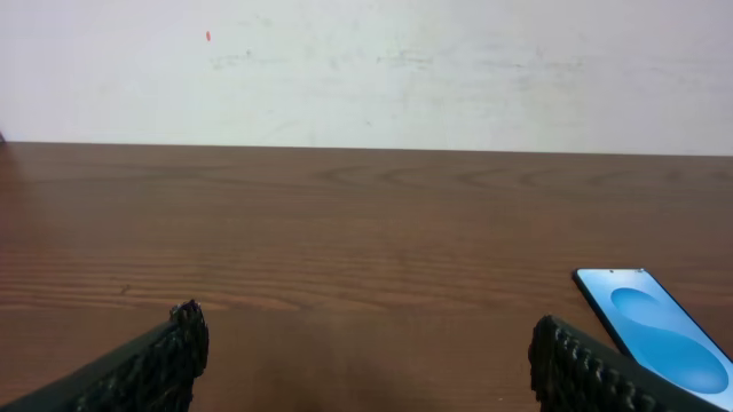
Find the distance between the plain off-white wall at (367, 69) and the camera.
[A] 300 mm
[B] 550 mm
B
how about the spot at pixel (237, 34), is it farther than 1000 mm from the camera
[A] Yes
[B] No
B
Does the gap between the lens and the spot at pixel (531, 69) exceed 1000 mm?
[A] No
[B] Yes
A
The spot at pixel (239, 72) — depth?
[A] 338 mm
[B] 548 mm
B
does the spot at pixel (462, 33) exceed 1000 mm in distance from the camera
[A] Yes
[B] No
B
